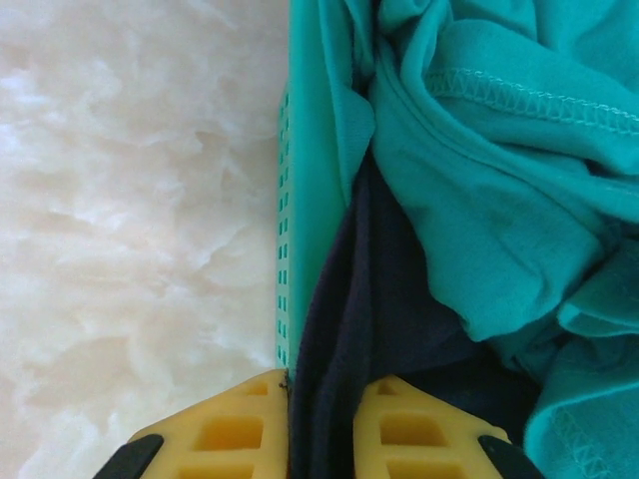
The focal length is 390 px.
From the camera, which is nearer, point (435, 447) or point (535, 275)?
point (435, 447)

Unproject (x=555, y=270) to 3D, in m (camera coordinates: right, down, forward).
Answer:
(0.050, 0.006, 0.083)

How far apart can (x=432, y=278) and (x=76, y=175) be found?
146 millimetres

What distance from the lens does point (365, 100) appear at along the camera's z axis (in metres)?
0.09

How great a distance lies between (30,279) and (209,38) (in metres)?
0.13

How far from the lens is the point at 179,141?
176 mm

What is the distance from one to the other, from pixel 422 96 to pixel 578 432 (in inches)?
3.31

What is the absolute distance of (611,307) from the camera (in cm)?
8.3

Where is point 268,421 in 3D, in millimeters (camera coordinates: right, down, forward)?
(-9, 31, 69)

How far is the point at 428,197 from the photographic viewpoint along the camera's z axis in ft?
0.28

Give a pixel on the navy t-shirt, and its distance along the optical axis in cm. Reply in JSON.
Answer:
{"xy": [369, 299], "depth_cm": 8.1}

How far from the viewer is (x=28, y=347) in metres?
0.15

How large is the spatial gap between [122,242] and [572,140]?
161 mm

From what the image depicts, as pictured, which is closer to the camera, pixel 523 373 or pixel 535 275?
pixel 535 275

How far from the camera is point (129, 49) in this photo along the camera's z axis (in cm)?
16.9

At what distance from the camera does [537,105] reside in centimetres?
8.9

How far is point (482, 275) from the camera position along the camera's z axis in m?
0.08

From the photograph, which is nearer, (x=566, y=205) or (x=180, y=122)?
(x=566, y=205)
